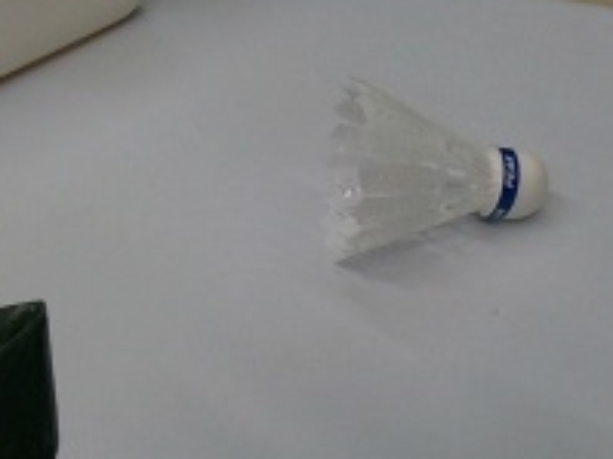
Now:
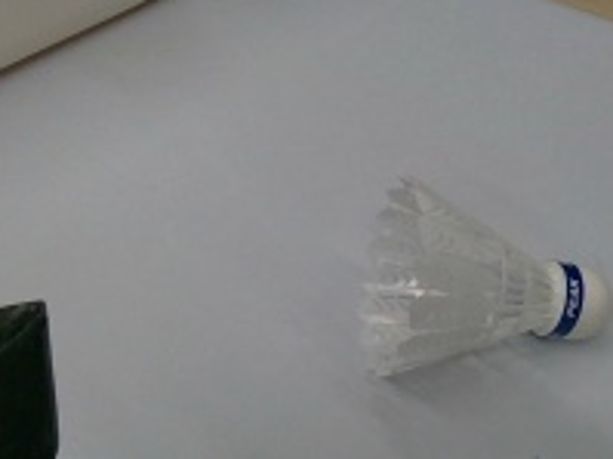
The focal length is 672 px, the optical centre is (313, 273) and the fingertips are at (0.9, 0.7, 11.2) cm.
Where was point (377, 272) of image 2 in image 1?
[334, 188]
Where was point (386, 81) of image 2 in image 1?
[335, 58]
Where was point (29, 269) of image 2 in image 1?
[18, 241]
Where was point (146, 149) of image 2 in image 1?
[121, 132]
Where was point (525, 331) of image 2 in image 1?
[471, 211]
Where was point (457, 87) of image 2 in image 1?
[400, 55]
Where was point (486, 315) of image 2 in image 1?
[432, 196]
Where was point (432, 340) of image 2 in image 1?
[386, 224]
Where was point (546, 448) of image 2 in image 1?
[504, 305]
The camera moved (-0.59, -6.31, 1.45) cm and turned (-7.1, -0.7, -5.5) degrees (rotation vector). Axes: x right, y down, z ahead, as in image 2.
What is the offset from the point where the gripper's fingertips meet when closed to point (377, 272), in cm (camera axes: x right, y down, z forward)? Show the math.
Same point in image 1: (334, 188)
Lens distortion: small
With the camera's turn undone = (334, 188) rotated by (7.1, 0.7, 5.5) degrees = (355, 105)
Disparity in y = 105 - 272 = -167 px
Pixels from centre = 105 - 273 = -168 px
Depth = (focal length * move down - pixels from centre * move ahead) / disparity = (672 * (-6.31) - (-168) * 1.45) / (-167) = (-4240.32 - (-243.6)) / (-167) = -3996.72 / (-167) = 23.9 cm
Right of the camera = (x - centre x) * depth / focal length = (377 - 313) * 23.9 / 672 = 2.3 cm
Down from the camera = (y - centre y) * depth / focal length = (272 - 273) * 23.9 / 672 = 0.0 cm
From the fingertips = (right, down, depth) - fingertips = (2.3, 0.0, 23.9) - (0.9, 0.7, 11.2) = (1.4, -0.7, 12.7) cm
Between the fingers? no
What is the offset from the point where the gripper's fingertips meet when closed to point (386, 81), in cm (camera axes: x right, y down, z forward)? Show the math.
Same point in image 1: (335, 58)
Lens distortion: small
With the camera's turn undone = (335, 58) rotated by (7.1, 0.7, 5.5) degrees = (370, -34)
Disparity in y = -34 - 81 = -115 px
Pixels from centre = -34 - 273 = -307 px
Depth = (focal length * move down - pixels from centre * move ahead) / disparity = (672 * (-6.31) - (-307) * 1.45) / (-115) = (-4240.32 - (-445.15)) / (-115) = -3795.17 / (-115) = 33.0 cm
Right of the camera = (x - centre x) * depth / focal length = (386 - 313) * 33.0 / 672 = 3.6 cm
Down from the camera = (y - centre y) * depth / focal length = (81 - 273) * 33.0 / 672 = -9.4 cm
From the fingertips = (right, down, depth) - fingertips = (3.6, -9.4, 33.0) - (0.9, 0.7, 11.2) = (2.7, -10.1, 21.8) cm
Between the fingers? no
